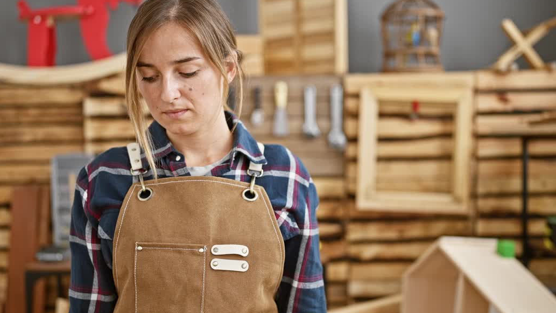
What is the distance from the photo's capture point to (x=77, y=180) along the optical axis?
1370mm

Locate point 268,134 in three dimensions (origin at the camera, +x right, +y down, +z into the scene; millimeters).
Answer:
(-62, -146, 3792)

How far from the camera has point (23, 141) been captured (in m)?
3.86

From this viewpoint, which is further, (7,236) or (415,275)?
(7,236)

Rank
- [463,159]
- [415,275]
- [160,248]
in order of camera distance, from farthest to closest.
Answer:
1. [463,159]
2. [415,275]
3. [160,248]

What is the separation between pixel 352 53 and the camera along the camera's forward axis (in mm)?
4079

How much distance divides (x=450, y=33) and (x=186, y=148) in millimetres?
3146

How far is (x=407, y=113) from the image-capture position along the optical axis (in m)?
3.74

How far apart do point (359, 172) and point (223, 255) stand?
246cm

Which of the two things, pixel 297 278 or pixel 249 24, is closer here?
pixel 297 278

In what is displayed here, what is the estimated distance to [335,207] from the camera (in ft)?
12.4

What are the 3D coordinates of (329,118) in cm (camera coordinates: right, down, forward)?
(35, -25, 378)

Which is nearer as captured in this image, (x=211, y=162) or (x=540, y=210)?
(x=211, y=162)

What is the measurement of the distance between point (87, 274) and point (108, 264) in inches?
2.1

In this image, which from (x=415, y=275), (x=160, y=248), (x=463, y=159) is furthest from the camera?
(x=463, y=159)

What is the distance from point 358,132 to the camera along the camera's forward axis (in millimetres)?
3760

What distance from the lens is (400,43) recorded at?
3616 mm

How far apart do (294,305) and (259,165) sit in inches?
14.3

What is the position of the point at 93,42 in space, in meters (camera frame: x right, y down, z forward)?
(-1.25, -0.77, 3.79)

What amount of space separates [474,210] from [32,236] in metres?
2.97

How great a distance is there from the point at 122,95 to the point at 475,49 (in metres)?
2.51

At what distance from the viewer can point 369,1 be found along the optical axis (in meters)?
4.08

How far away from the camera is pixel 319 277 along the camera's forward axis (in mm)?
1407
